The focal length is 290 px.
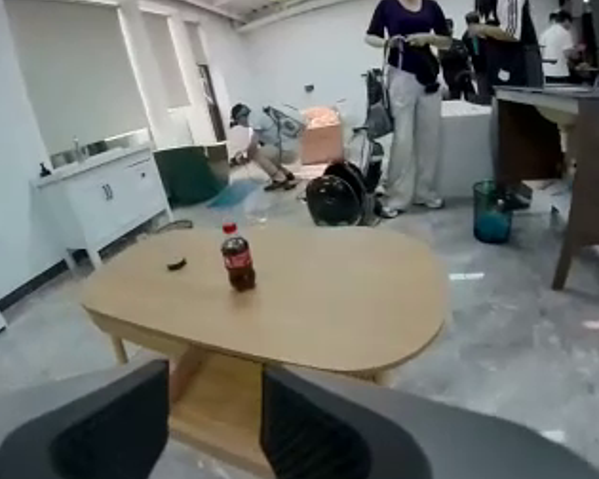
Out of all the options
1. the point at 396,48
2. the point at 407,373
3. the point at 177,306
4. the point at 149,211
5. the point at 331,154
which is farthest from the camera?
the point at 331,154

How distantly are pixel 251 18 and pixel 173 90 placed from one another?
8.791ft

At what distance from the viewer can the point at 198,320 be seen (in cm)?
56.2

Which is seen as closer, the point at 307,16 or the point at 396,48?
the point at 396,48

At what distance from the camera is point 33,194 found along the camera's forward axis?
1564 mm

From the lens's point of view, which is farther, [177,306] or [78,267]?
[78,267]

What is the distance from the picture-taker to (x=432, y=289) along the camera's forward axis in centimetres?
56.6

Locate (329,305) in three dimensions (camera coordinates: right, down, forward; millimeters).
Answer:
(61, 128, 571)

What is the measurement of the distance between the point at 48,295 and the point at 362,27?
18.981 ft

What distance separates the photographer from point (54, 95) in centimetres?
177.3

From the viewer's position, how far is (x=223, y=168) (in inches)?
127.47

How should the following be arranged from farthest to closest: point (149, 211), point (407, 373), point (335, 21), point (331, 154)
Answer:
point (335, 21)
point (331, 154)
point (149, 211)
point (407, 373)

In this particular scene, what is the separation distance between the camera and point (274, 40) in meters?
4.764

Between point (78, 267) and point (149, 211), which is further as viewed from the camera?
point (149, 211)

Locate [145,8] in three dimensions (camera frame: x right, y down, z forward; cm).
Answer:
(-180.8, -303.8, 271.2)

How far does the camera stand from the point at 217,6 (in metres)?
3.737

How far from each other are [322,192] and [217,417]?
132.8 centimetres

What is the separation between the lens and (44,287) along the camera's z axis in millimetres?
1619

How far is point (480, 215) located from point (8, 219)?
3038mm

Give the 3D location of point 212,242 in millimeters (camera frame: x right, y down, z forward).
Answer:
(-278, 10, 893)

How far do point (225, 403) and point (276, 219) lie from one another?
1.768 m

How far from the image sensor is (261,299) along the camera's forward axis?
0.607 m

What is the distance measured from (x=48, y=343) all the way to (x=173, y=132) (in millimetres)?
2982
